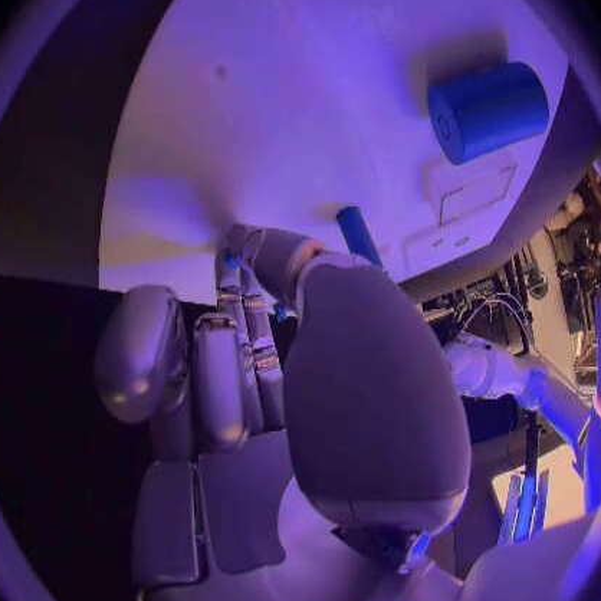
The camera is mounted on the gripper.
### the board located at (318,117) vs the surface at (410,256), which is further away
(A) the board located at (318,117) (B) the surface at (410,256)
B

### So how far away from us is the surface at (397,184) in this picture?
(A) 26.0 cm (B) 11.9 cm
B

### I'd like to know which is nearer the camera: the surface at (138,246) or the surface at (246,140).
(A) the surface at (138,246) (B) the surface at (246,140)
B

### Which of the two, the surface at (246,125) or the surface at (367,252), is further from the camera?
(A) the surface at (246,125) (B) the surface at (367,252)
B

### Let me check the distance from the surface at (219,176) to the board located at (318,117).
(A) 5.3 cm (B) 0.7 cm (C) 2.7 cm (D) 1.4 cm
A

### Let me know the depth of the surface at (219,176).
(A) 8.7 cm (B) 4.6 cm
A

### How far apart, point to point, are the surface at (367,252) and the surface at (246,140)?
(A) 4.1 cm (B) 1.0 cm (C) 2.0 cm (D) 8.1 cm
D

